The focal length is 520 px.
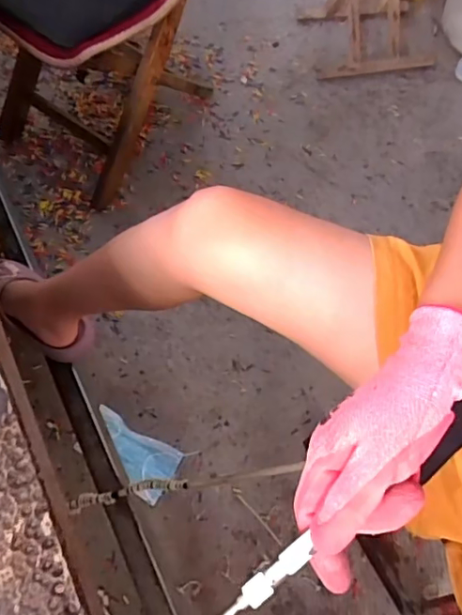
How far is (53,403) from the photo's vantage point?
3.133 ft

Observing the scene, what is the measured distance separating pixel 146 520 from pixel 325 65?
3.462 feet

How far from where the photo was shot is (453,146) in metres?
1.141

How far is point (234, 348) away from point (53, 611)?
66.1cm

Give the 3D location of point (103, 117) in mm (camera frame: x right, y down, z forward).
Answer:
(-298, -445, 1199)

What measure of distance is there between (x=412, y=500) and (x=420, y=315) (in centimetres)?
10.4

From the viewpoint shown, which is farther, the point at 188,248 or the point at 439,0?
the point at 439,0

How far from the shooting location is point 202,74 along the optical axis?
4.043 feet

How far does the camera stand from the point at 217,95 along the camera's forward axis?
120.6 cm

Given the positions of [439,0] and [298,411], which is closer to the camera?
[298,411]

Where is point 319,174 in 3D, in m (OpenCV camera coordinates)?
(0.195, -0.294, 1.122)

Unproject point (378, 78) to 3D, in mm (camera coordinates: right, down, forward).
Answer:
(361, -560, 1218)

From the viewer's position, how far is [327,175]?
1.121 meters

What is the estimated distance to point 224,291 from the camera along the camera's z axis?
52.8cm

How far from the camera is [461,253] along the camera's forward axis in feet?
1.089

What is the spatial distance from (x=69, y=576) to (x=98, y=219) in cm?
84.2

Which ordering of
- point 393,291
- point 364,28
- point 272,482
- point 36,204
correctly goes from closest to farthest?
point 393,291, point 272,482, point 36,204, point 364,28

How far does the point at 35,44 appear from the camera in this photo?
830 millimetres

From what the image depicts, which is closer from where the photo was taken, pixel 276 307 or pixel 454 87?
pixel 276 307

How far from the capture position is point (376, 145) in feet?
3.781

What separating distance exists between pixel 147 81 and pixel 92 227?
0.317 metres

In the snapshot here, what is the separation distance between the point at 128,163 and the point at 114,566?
2.463 feet

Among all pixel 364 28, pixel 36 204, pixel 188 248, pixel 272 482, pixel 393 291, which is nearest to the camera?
pixel 393 291
